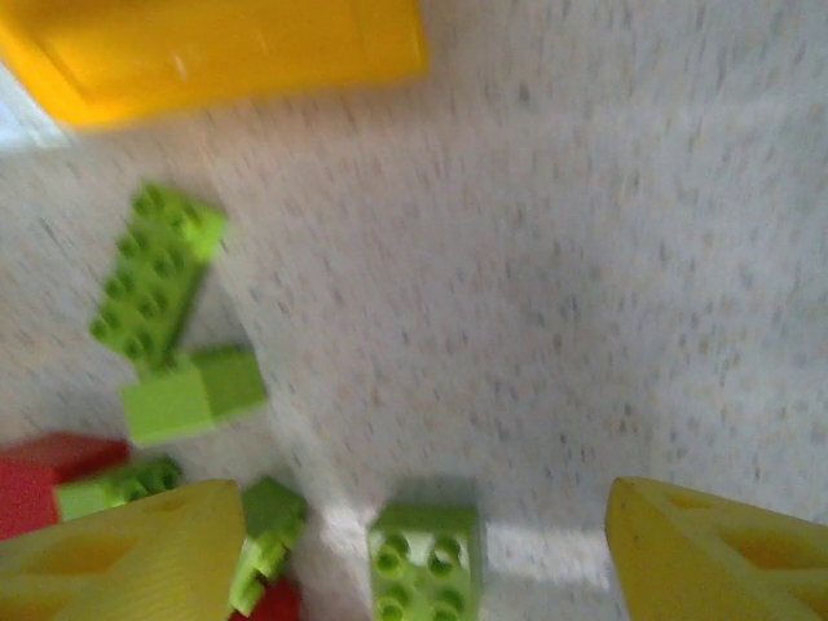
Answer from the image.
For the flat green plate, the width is 0.032 meters.
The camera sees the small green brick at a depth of 0.149 meters.
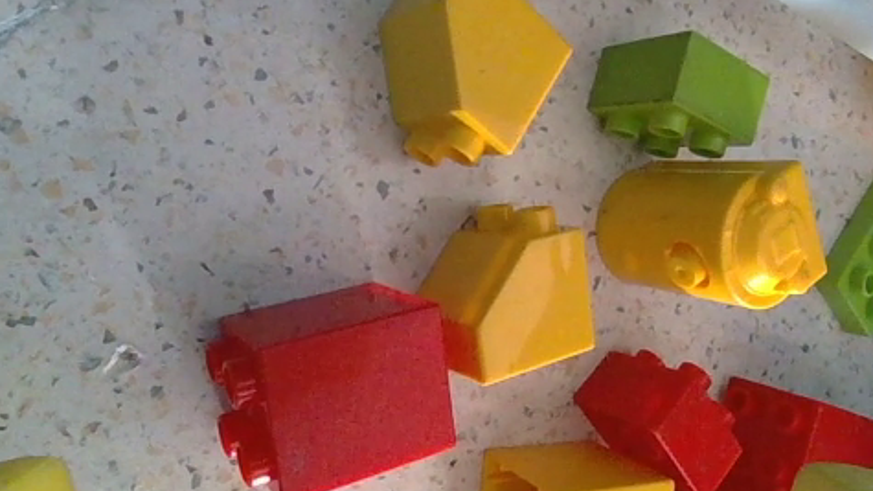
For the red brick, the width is 0.049 meters.
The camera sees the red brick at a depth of 0.137 meters.
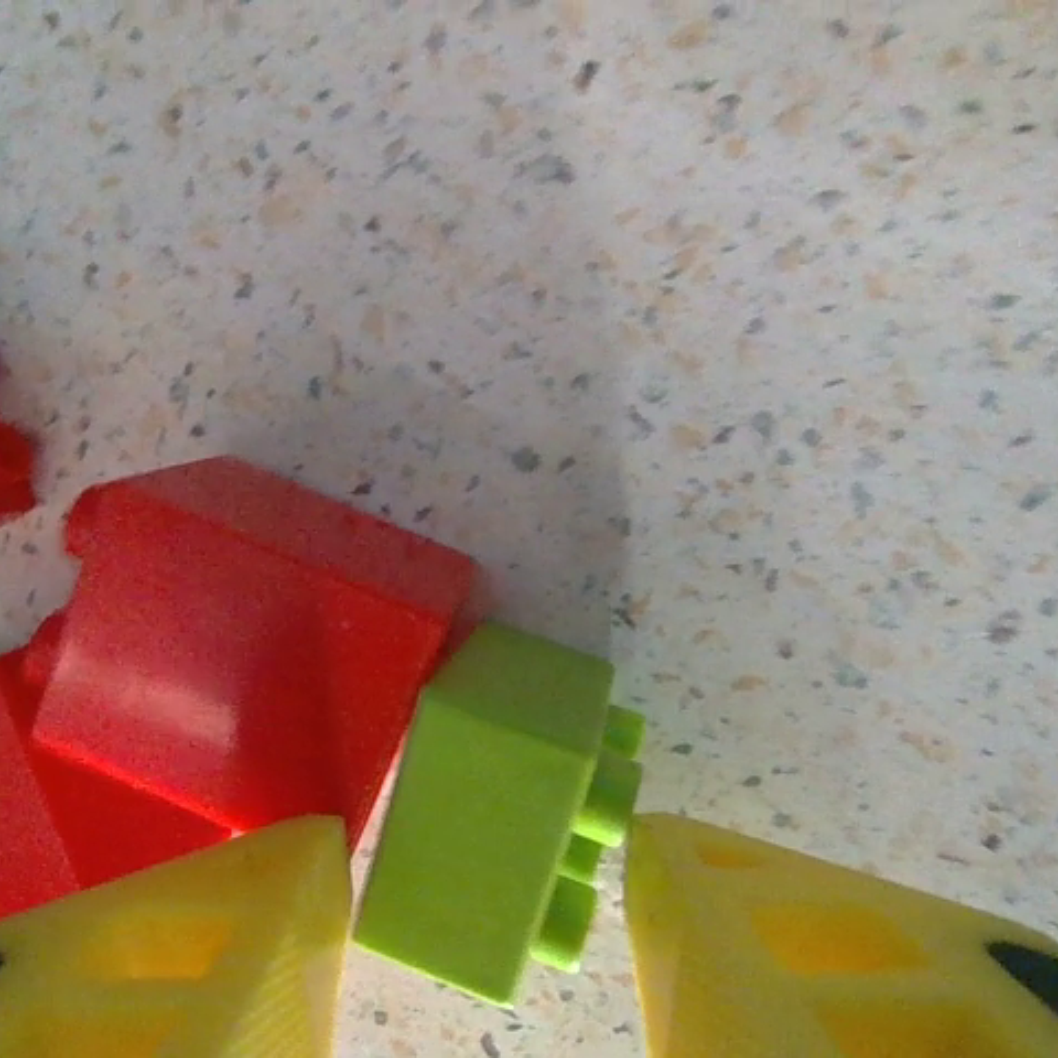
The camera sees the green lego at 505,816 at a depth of 0.089 meters.
